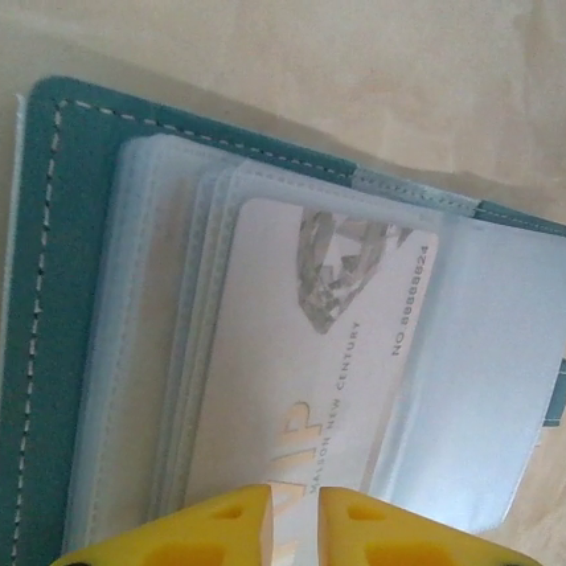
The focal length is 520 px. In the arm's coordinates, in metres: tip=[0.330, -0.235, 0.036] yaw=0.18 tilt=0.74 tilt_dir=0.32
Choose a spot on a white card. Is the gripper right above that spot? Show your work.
White card: at (300, 384)
Where the gripper would land: (269, 491)
Error right in the picture ≈ 0.007 m
Error up in the picture ≈ 0.021 m
Picture right, in the arm's axes = (cos(yaw), sin(yaw)) = (cos(0.18), sin(0.18)) = (0.984, 0.179)
Picture up, in the arm's axes = (-sin(yaw), cos(yaw)) = (-0.179, 0.984)
Move = error right × picture right + error up × picture up = 0.007 × (0.984, 0.179) + 0.021 × (-0.179, 0.984) = (0.003, 0.022) m
Goal = tip + move = (0.330, -0.235) + (0.003, 0.022) = (0.333, -0.213) m
Distance to move = √(0.003² + 0.022²) = 0.022 m
Lined up (within 0.02 m)? 0.022 ≥ 0.02, so no
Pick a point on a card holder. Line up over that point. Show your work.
Card holder: at (49, 331)
Where the gripper would land: (269, 491)
Error right in the picture ≈ -0.032 m
Error up in the picture ≈ 0.038 m
Picture right, in the arm's axes = (cos(yaw), sin(yaw)) = (cos(0.18), sin(0.18)) = (0.984, 0.179)
Picture up, in the arm's axes = (-sin(yaw), cos(yaw)) = (-0.179, 0.984)
Move = error right × picture right + error up × picture up = -0.032 × (0.984, 0.179) + 0.038 × (-0.179, 0.984) = (-0.038, 0.032) m
Goal = tip + move = (0.330, -0.235) + (-0.038, 0.032) = (0.292, -0.203) m
Distance to move = √((-0.038)² + 0.032²) = 0.050 m
Lined up already (within 0.02 m)? 0.050 ≥ 0.02, so no
